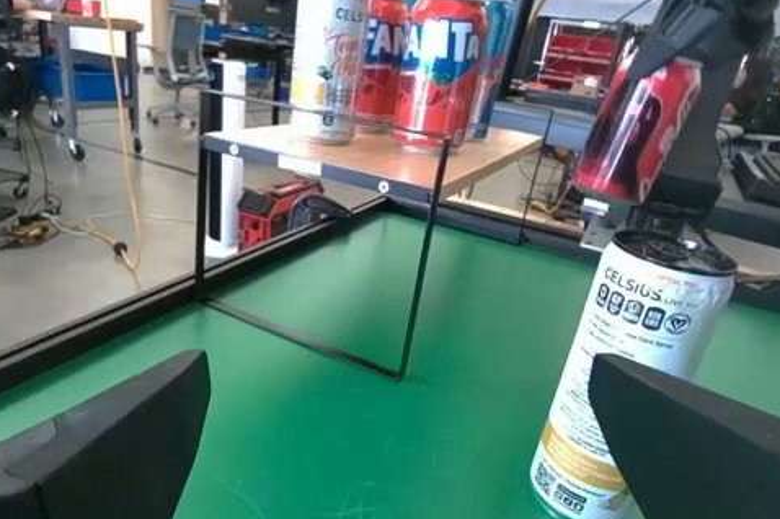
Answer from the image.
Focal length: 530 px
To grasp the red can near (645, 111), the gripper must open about 2.5 inches.
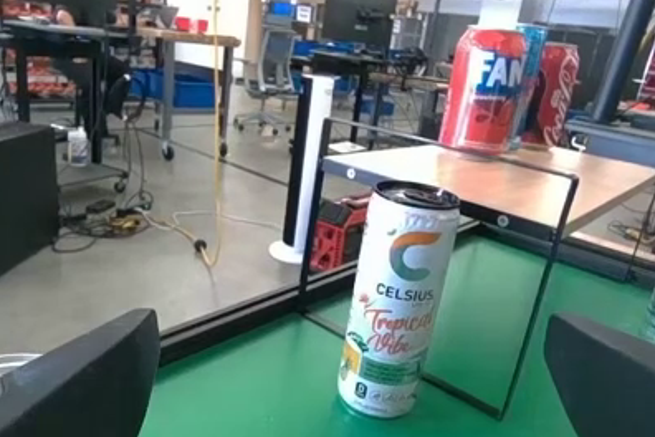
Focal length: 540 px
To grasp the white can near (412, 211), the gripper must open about 2.1 inches.
